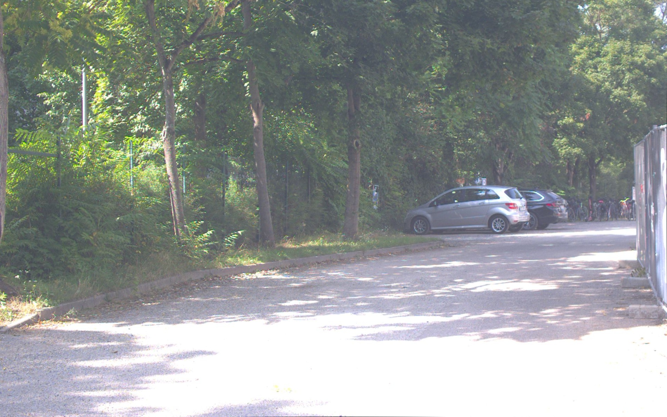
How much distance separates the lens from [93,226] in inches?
632

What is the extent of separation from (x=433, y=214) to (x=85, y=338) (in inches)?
1140

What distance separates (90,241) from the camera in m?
15.7

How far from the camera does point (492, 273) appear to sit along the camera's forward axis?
19.1 m

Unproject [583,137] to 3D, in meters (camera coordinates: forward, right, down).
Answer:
(59.03, 12.51, -3.28)

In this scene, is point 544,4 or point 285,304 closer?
point 285,304

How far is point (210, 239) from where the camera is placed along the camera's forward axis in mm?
19294

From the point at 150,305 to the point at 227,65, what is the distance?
1184 centimetres

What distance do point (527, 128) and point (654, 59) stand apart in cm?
1873

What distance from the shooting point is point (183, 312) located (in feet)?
46.0

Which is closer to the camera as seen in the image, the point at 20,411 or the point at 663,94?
the point at 20,411

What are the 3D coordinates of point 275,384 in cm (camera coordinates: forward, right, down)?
(927, -44, 140)

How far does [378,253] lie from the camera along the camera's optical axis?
2443 cm

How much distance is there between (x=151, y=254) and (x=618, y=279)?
22.6ft

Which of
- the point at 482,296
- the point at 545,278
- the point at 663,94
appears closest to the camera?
the point at 482,296

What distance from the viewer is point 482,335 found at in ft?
39.1

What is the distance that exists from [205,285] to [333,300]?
2759 millimetres

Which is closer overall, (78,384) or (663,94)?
(78,384)

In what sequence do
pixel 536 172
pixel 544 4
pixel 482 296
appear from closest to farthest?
pixel 482 296
pixel 544 4
pixel 536 172

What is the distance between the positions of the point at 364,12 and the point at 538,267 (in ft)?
19.6

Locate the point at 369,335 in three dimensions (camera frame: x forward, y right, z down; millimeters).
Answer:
(12108, 387, 1322)

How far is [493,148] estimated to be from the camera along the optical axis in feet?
146

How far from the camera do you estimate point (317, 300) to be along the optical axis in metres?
15.4
